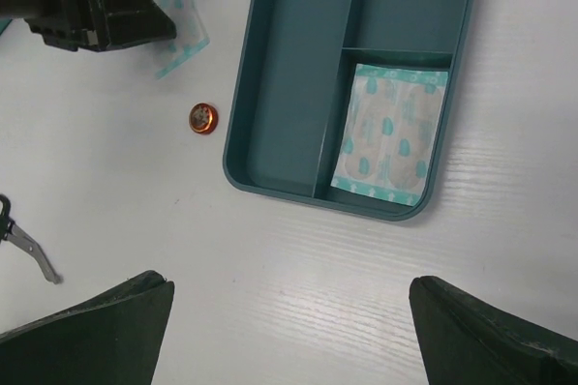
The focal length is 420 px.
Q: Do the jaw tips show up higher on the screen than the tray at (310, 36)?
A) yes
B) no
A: B
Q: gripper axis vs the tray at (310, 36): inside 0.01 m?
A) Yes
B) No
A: B
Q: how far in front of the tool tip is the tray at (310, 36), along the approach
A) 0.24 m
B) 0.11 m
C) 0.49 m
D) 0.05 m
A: A
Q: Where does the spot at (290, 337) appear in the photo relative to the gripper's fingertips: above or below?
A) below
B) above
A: A
